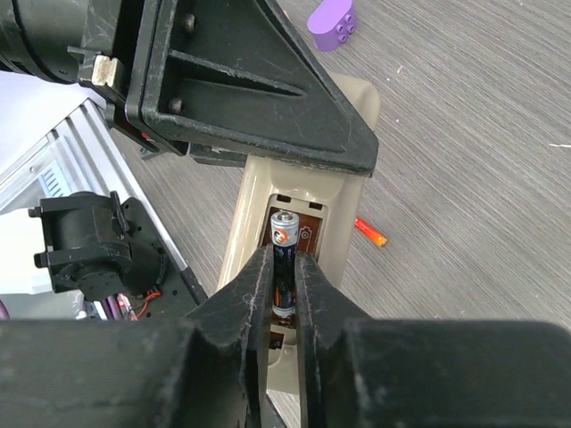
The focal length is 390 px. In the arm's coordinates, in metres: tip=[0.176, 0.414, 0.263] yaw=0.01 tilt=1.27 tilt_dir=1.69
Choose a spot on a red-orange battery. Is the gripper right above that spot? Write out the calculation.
Red-orange battery: at (379, 240)
Going straight down, the gripper lands at: (283, 258)
Offset right in the picture ~ 0.015 m
Offset up in the picture ~ 0.077 m
Picture right, in the arm's axes = (cos(yaw), sin(yaw)) = (cos(0.01), sin(0.01)) = (1.000, 0.010)
Picture up, in the arm's axes = (-sin(yaw), cos(yaw)) = (-0.010, 1.000)
Move = offset right * picture right + offset up * picture up = 0.015 * (1.000, 0.010) + 0.077 * (-0.010, 1.000) = (0.014, 0.077) m
Goal = tip + move = (0.176, 0.414) + (0.014, 0.077) = (0.190, 0.491) m
Length of the move = sqrt(0.014**2 + 0.077**2) = 0.078 m
Lined up (within 0.02 m)? 0.078 >= 0.02, so no
